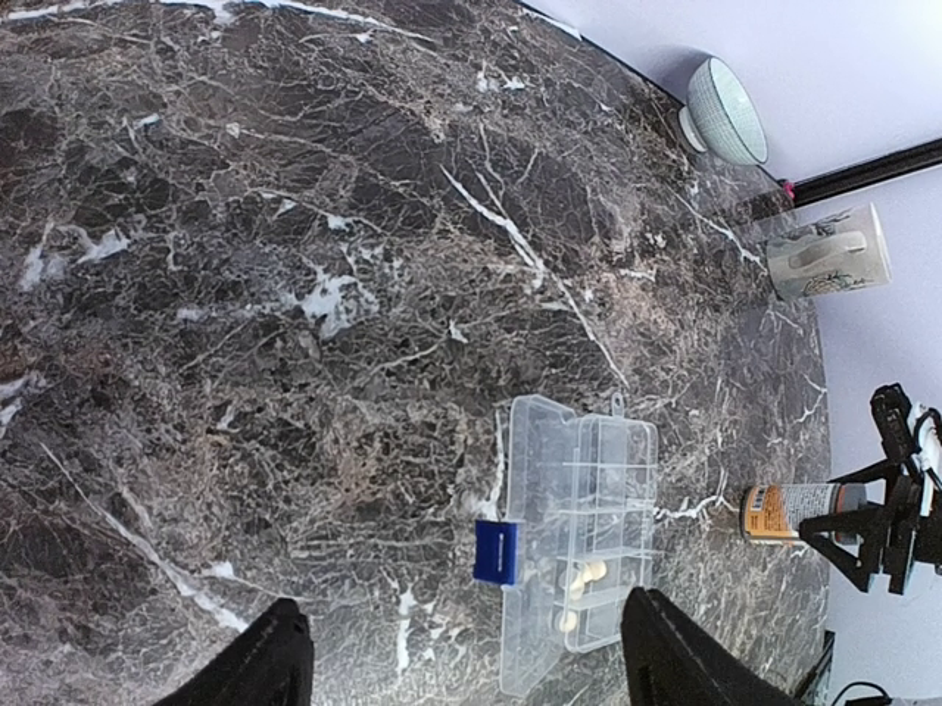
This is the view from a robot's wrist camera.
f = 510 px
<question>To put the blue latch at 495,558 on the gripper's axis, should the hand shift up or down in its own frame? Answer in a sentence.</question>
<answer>Shift down.</answer>
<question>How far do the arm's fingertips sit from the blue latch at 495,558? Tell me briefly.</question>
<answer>Looks like 9.6 cm.</answer>
